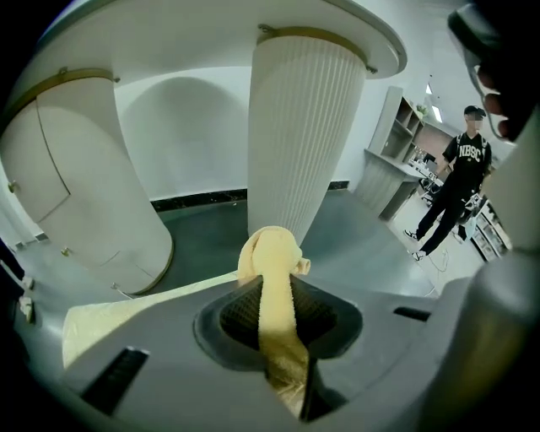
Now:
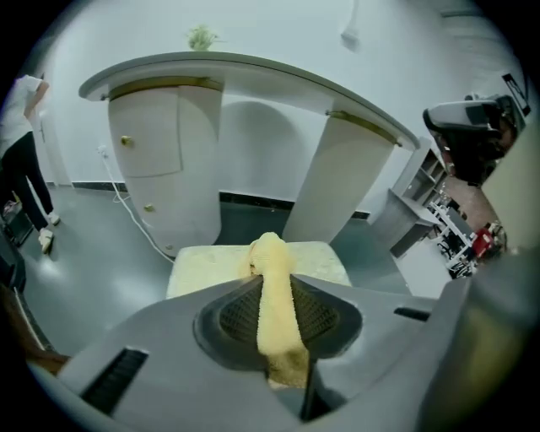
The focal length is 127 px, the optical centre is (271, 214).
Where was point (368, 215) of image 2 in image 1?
[347, 183]
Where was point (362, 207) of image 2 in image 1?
[338, 174]
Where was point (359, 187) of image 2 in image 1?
[328, 140]
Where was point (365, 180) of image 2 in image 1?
[336, 125]
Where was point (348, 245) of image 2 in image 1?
[332, 222]
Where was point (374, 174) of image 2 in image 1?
[347, 113]
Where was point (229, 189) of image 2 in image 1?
[173, 193]
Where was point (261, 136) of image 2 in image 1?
[188, 115]
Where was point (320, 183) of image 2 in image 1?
[265, 149]
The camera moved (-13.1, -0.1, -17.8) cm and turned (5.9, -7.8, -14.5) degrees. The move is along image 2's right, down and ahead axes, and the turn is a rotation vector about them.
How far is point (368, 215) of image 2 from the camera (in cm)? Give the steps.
Same point in image 1: (347, 183)
Lens distortion: too large to triangulate
Estimated depth ≈ 121.6 cm
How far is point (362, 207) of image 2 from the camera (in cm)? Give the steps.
Same point in image 1: (338, 174)
Lens distortion: too large to triangulate
Estimated depth ≈ 113.0 cm
